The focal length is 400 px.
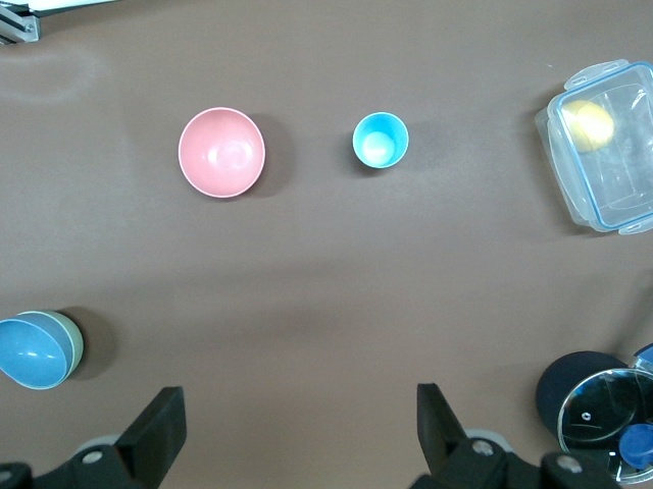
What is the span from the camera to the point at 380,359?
0.657 metres

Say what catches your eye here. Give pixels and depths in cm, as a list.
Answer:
- green bowl [72, 339]: 63.8 cm
- blue bowl [29, 352]: 62.7 cm

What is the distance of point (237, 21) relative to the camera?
2.060ft

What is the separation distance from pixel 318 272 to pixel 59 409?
0.549 meters

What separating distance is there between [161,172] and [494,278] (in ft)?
1.884

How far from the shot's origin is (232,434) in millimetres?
694

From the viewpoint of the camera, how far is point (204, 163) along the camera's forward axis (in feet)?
2.054

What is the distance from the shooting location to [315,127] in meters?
0.632

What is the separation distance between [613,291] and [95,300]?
2.836ft

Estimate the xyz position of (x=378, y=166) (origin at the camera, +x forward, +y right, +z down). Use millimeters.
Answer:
(580, 72, -117)

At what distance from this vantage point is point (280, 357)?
672 millimetres

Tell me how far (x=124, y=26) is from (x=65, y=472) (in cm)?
73.9

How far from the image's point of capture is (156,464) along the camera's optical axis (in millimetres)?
124

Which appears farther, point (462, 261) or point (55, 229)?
point (55, 229)

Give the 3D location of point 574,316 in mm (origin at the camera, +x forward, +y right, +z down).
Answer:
(623, 391, 112)

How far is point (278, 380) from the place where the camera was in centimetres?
67.7

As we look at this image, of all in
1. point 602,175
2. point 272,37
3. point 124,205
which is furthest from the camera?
point 124,205
